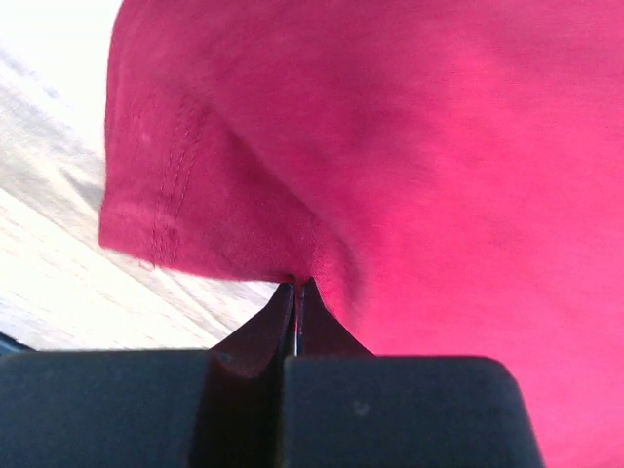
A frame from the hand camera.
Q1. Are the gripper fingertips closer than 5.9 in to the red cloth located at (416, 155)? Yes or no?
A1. yes

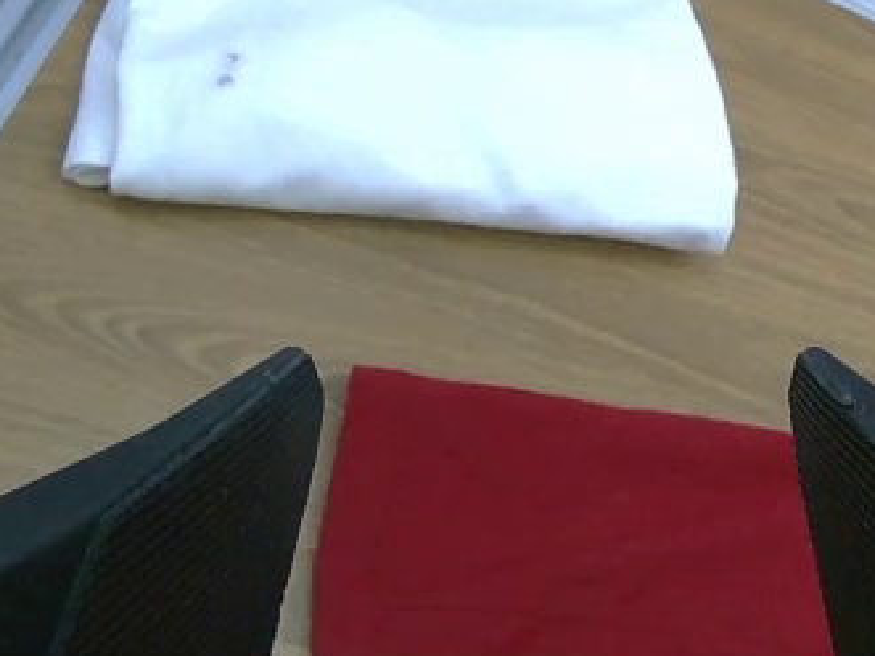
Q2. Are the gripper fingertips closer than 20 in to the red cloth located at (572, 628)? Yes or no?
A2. yes

